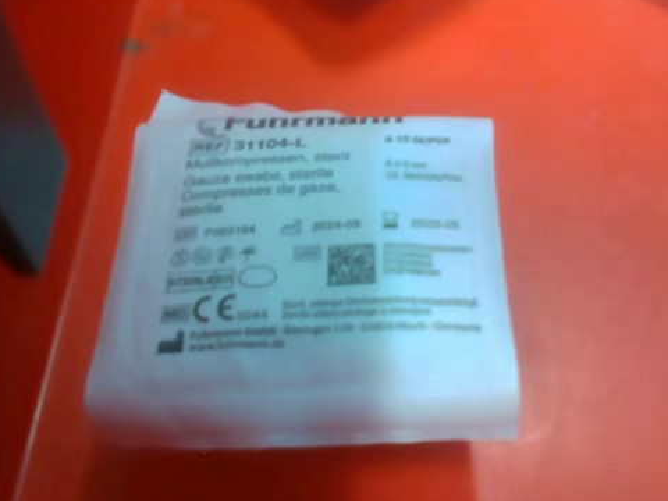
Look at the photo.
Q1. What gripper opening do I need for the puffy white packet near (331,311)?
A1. For the puffy white packet near (331,311), the width is 2.7 in.

